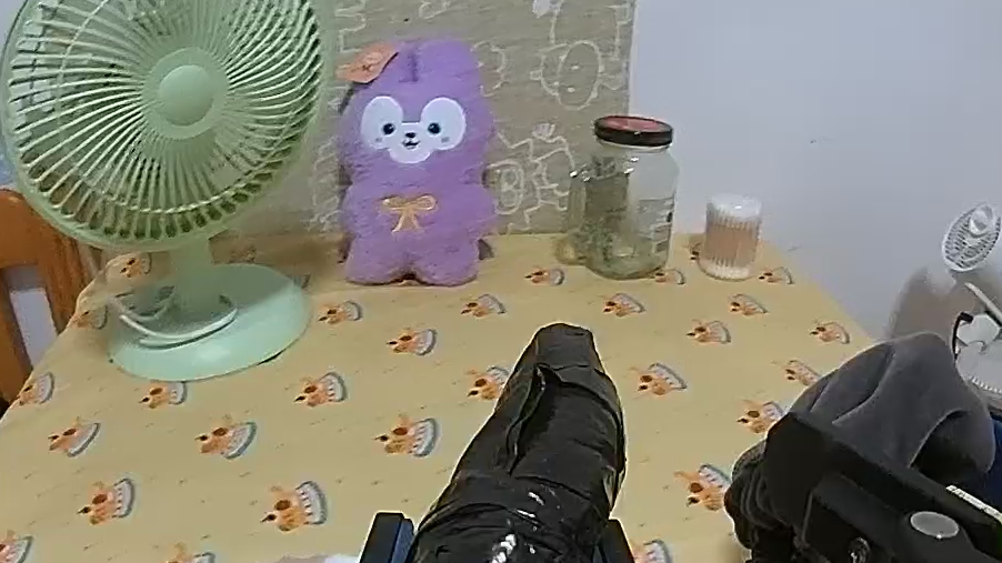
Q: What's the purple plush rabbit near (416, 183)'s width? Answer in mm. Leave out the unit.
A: 128
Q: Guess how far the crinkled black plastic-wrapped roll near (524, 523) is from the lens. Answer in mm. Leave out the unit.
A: 86
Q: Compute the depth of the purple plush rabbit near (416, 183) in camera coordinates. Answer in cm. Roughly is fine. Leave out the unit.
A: 56
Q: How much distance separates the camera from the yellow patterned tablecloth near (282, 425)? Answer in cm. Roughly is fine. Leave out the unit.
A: 42
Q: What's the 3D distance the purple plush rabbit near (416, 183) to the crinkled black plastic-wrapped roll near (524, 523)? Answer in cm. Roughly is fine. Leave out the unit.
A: 51
